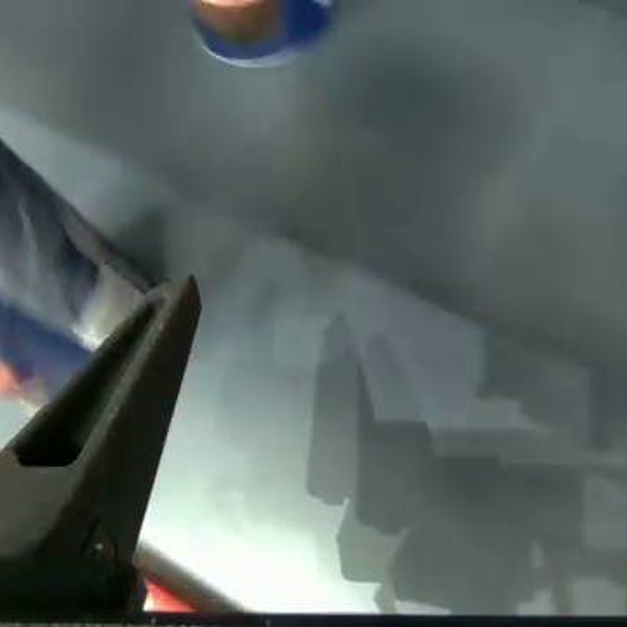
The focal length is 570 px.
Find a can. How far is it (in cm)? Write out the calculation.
Pixel: (253, 32)
Edges: (199, 33), (323, 33)
Span in the image = 323 - 199 = 124 px
Actual span ≈ 6.0 cm
Depth = focal length * actual span / span in the image = 570 * 6.0 / 124 = 27.6 cm
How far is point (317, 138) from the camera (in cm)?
23.8
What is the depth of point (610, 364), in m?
0.191
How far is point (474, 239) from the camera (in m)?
0.215
